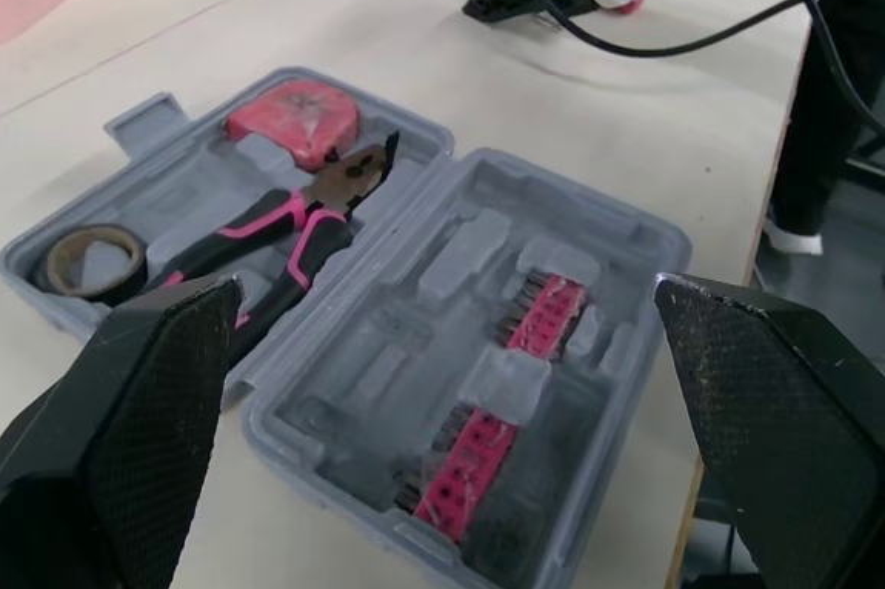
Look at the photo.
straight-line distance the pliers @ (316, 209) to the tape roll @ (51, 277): 11.7 cm
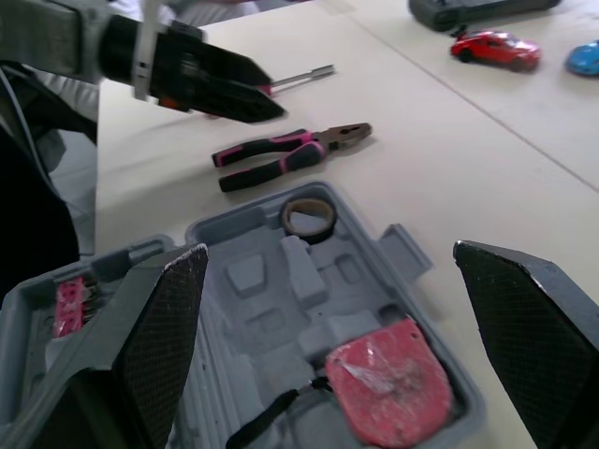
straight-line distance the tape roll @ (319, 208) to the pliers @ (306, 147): 7.4 cm
